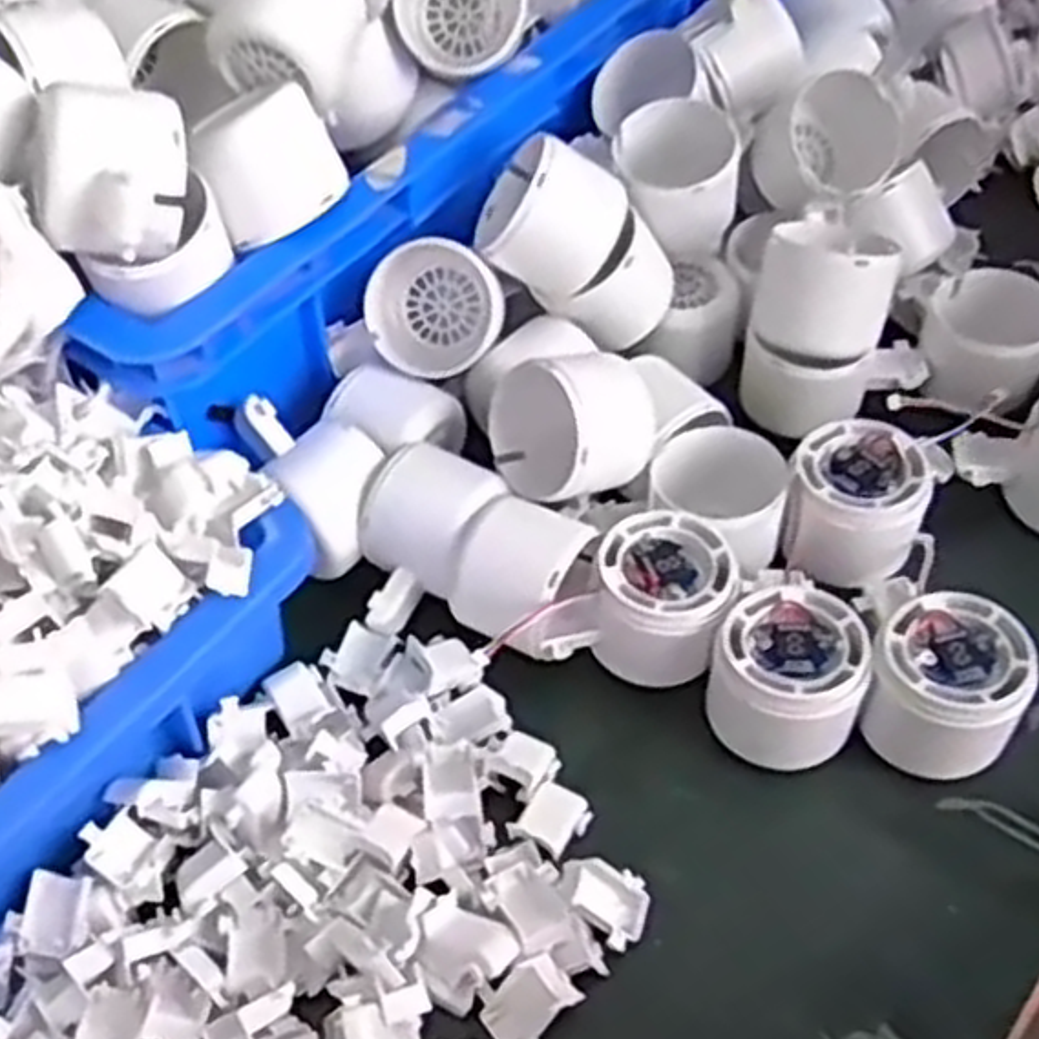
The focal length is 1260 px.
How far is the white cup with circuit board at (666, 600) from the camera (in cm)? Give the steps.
Edges: (666, 510), (666, 690)
Real span ~ 7.4 cm
Apparent span = 690 - 510 = 180 px
Depth = focal length * real span / apparent span = 1260 * 7.4 / 180 = 51.8 cm
